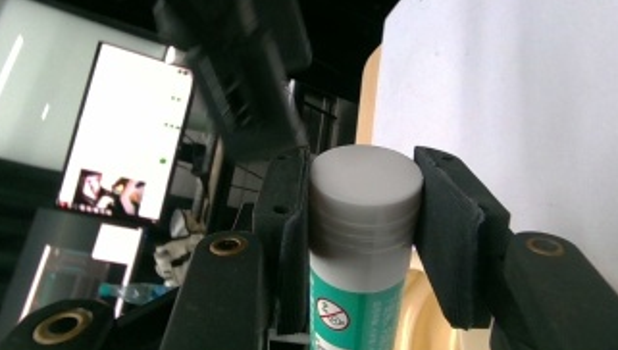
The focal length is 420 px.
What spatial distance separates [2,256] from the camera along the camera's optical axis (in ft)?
6.912

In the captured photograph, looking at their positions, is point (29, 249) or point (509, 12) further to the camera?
point (29, 249)

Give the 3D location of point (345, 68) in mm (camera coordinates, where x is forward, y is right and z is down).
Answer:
(1464, 131, -374)

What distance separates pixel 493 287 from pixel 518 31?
293 millimetres

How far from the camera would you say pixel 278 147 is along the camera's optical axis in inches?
4.98

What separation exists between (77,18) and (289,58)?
258.6 centimetres

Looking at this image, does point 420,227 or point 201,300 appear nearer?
point 201,300

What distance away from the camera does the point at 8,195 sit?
84.46 inches

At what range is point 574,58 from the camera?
254 mm

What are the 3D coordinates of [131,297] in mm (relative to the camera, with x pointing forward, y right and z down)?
(1169, -484, 336)

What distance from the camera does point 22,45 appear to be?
2.234 metres

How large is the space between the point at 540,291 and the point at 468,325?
0.081 feet

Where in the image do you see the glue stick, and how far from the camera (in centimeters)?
[362,237], 9.5 centimeters

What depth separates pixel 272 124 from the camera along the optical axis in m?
0.122

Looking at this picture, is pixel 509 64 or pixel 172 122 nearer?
pixel 509 64

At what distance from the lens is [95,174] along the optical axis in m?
1.418

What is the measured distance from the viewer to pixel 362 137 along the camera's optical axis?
0.585 m

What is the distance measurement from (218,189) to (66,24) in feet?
5.742
